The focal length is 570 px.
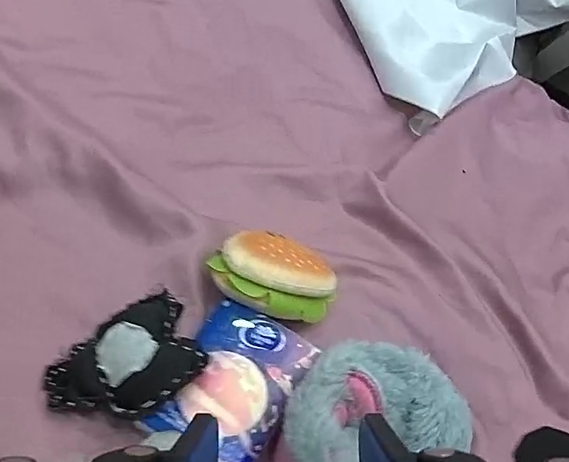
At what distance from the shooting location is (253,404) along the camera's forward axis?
0.22 m

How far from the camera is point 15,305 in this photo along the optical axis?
233 mm

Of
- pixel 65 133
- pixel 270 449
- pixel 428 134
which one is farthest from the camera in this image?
pixel 428 134

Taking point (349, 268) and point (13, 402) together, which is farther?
point (349, 268)

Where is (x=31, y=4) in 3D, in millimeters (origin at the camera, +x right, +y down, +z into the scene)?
(-169, -156, 337)

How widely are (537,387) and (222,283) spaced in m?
0.19

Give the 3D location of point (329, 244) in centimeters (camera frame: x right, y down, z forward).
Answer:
(2.4, 0.7, 31.0)

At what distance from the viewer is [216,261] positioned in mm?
258

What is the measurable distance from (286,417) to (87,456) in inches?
3.35

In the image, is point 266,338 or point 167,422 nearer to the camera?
point 167,422

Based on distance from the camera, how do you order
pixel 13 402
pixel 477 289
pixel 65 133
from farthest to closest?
pixel 477 289
pixel 65 133
pixel 13 402

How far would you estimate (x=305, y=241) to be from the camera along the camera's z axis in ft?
1.00

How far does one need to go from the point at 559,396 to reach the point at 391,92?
0.23m

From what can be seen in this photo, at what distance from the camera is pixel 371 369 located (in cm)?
20.8

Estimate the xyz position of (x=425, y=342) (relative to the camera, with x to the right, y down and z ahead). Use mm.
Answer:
(74, 58, 290)

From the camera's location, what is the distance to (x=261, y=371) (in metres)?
0.23

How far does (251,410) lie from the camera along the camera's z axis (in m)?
0.22

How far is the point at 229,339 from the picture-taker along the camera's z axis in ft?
0.78

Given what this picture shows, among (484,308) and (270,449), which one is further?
(484,308)

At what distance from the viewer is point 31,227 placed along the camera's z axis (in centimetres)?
25.5

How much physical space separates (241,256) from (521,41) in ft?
1.64

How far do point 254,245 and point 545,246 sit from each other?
22.8cm

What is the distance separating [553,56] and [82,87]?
0.59 meters
